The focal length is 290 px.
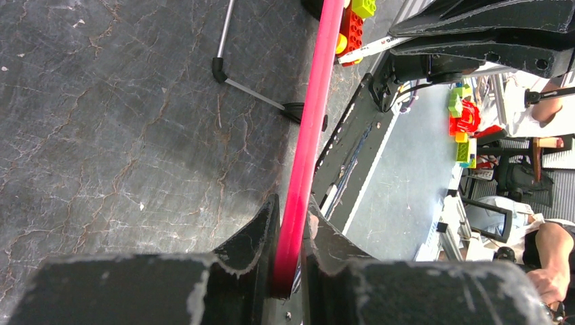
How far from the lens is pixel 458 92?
839 millimetres

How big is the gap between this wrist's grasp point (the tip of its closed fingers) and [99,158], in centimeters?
17.4

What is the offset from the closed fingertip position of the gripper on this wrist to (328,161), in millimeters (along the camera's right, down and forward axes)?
(57, -21, 294)

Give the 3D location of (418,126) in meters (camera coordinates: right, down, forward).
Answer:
(0.293, -0.086, 0.677)

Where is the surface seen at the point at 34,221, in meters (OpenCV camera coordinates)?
(-0.182, 0.041, 0.205)

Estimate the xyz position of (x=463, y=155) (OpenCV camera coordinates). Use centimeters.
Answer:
(52.4, -2.5, 89.2)

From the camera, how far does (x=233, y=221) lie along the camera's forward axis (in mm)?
326

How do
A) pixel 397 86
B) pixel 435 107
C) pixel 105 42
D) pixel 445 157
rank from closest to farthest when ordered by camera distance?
1. pixel 105 42
2. pixel 397 86
3. pixel 435 107
4. pixel 445 157

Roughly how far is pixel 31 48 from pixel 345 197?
0.405 m

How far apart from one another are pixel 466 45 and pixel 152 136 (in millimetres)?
272

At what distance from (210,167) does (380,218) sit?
0.377 meters

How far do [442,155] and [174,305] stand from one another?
88.1 centimetres

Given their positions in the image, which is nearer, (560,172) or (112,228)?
(112,228)

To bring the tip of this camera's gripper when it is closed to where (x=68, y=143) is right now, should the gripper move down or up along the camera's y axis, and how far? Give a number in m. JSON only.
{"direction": "up", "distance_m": 0.033}

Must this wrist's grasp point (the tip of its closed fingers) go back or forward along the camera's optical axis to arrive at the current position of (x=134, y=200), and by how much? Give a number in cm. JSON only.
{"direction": "forward", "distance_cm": 10.3}

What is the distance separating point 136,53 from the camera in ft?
0.813

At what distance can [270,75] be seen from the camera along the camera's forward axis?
1.164 ft

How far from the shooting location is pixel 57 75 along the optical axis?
211 millimetres

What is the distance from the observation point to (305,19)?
1.291 feet

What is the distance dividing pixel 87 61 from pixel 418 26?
26.6 centimetres

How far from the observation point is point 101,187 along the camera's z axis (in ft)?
0.767

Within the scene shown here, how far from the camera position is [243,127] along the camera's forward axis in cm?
33.0

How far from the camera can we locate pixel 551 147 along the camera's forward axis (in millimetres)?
2974

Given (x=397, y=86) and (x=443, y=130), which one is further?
(x=443, y=130)

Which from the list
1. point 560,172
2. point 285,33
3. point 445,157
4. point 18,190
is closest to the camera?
point 18,190

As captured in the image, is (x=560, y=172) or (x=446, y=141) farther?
(x=560, y=172)

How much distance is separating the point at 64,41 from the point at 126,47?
0.042 metres
